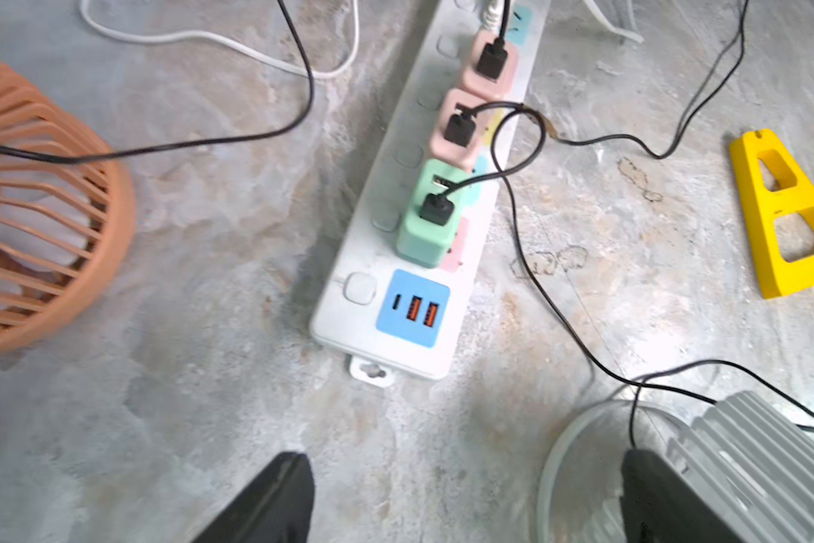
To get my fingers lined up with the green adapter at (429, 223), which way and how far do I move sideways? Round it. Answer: Left: 2 cm
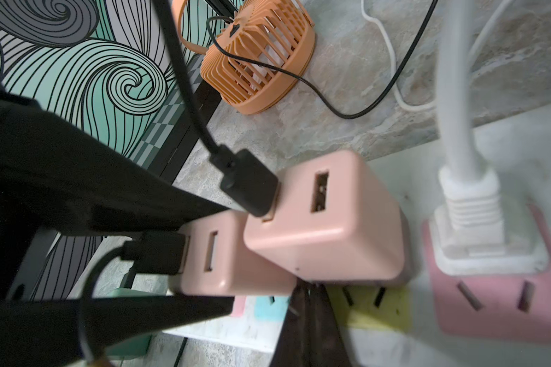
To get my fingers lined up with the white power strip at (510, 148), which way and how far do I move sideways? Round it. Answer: Right: 8 cm
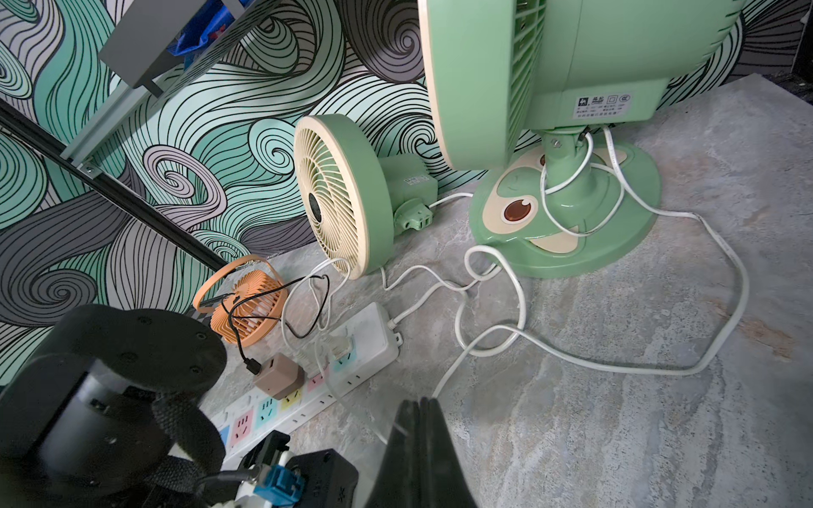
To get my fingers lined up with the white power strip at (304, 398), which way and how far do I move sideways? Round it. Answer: Left: 14 cm
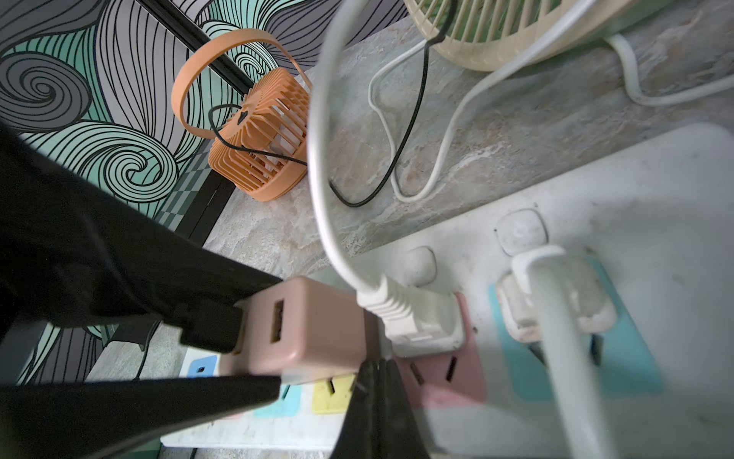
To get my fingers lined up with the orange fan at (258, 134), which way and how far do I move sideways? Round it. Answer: Left: 12 cm
